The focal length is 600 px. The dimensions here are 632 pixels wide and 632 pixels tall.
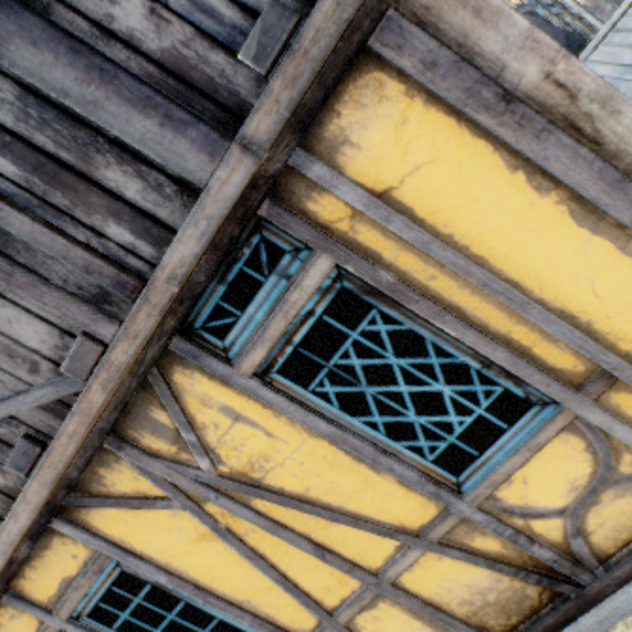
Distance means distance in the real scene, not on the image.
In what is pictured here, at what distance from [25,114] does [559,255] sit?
2291 millimetres

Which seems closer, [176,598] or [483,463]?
[483,463]

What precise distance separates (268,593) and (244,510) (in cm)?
70

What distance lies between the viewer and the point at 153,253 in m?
2.43

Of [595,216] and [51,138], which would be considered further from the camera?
[595,216]

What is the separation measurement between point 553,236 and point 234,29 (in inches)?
62.8

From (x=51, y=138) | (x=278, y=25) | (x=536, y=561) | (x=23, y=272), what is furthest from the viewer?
(x=536, y=561)

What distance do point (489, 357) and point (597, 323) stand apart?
1.59 feet

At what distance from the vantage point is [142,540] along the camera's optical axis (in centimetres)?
346

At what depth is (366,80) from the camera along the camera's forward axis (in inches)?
96.0

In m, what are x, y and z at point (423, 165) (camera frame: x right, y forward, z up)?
(0.43, 2.60, 0.63)

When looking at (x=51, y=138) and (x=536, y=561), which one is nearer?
(x=51, y=138)

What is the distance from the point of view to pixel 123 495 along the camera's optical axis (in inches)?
130

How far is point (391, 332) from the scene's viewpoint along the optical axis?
2.93 m

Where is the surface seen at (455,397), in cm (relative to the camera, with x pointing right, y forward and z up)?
(66, 310, -40)

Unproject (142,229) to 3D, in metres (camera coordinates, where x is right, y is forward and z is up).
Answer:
(-0.71, 2.38, 0.36)

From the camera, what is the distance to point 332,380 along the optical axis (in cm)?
303

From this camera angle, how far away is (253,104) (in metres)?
2.21

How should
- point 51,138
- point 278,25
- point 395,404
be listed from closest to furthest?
point 278,25 < point 51,138 < point 395,404

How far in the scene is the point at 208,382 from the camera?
9.86 feet

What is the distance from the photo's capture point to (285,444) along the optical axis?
10.5 feet

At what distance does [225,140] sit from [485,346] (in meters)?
1.54

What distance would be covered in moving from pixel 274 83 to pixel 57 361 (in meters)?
1.54
